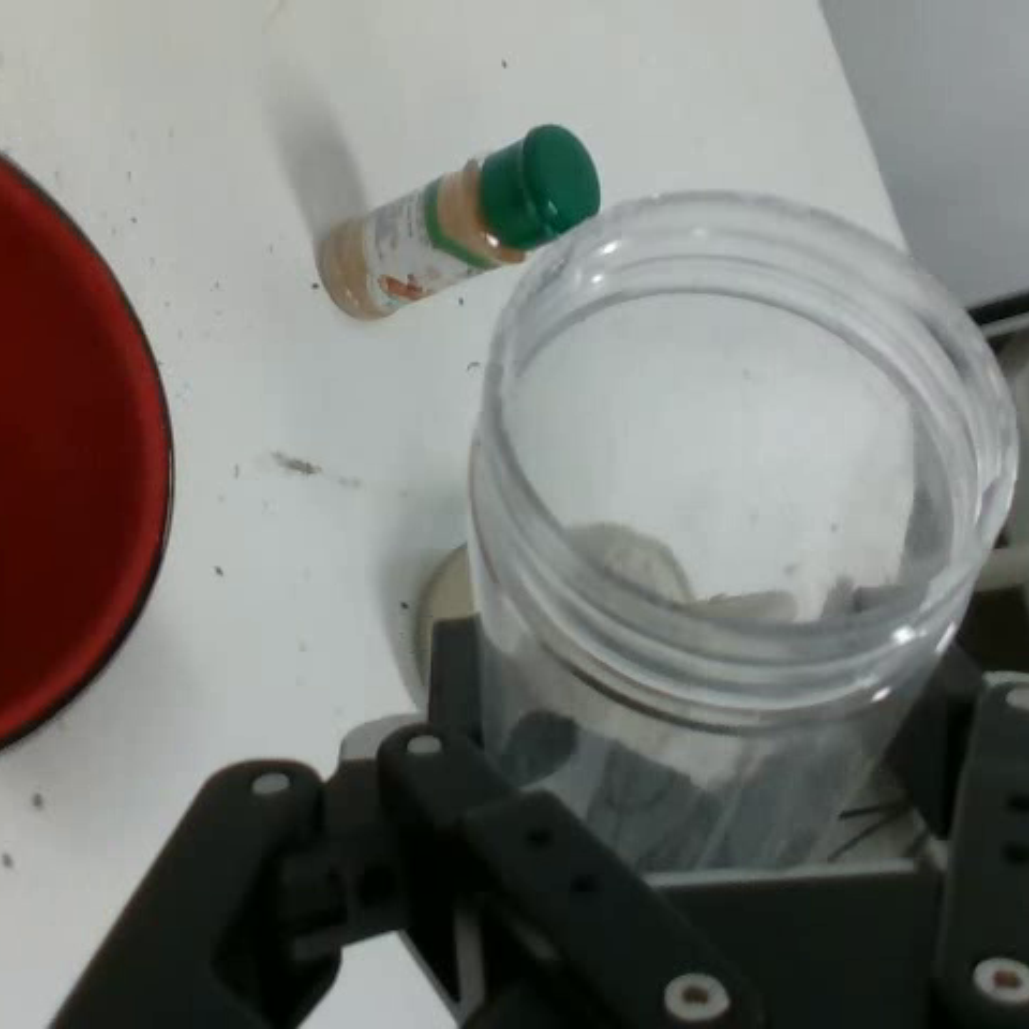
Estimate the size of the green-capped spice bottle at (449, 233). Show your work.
Actual size ≈ 10.5 cm
Edge pixels: (328, 293), (593, 162)
Size in the image = √((593 − 328)² + (293 − 162)²) = 296 px
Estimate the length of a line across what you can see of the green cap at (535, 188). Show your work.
Actual size ≈ 3.9 cm
Edge pixels: (486, 218), (589, 156)
Size in the image = √((589 − 486)² + (218 − 156)²) = 120 px
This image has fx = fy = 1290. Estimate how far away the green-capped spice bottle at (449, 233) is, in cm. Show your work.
Depth = focal length × actual size / size in the image = 1290 × 10.5 / 296 = 45.8 cm
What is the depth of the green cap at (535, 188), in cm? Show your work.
Depth = focal length × actual size / size in the image = 1290 × 3.9 / 120 = 41.9 cm
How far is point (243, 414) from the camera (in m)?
0.426
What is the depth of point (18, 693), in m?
0.290
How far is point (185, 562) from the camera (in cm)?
39.9
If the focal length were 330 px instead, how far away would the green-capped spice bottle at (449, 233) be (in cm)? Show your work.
Depth = focal length × actual size / size in the image = 330 × 10.5 / 296 = 11.7 cm
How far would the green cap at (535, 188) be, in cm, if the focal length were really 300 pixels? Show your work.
Depth = focal length × actual size / size in the image = 300 × 3.9 / 120 = 9.8 cm
